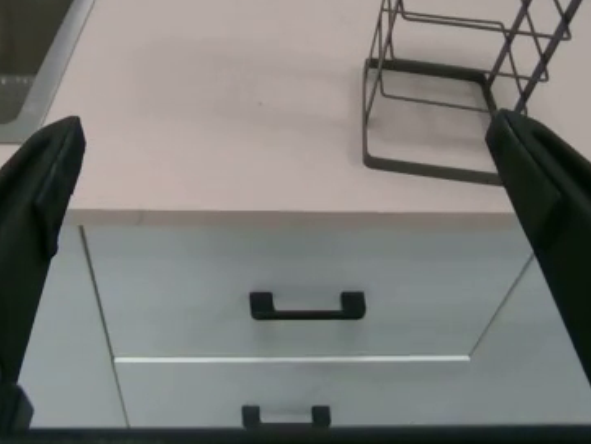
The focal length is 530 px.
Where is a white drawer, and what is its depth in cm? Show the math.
Location: (178, 276)
Edges: (100, 292), (508, 292)
Apparent size = 508 − 100 = 408 px
Real size ≈ 35.6 cm
Depth = focal length × real size ÷ apparent size = 530 × 35.6 ÷ 408 = 46.2 cm
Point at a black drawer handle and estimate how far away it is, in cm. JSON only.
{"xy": [353, 297], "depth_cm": 45.8}
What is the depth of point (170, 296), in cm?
44.7
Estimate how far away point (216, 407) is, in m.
0.607
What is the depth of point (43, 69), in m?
0.477
